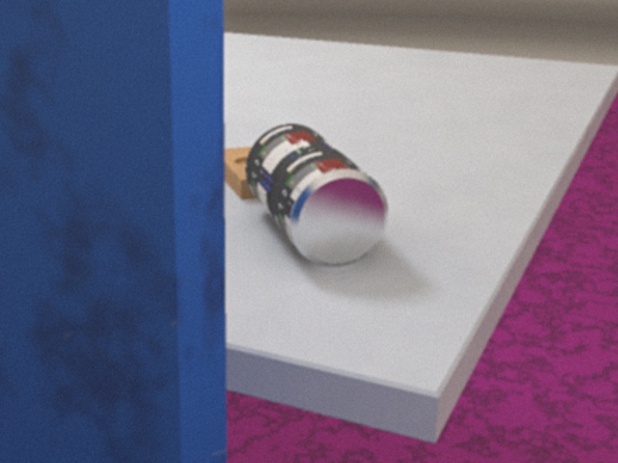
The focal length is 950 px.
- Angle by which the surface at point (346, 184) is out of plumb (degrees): 2
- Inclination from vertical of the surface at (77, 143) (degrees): 0
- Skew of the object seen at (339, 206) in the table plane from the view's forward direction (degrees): 19
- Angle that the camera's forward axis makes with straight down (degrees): 68
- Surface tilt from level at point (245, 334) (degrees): 0
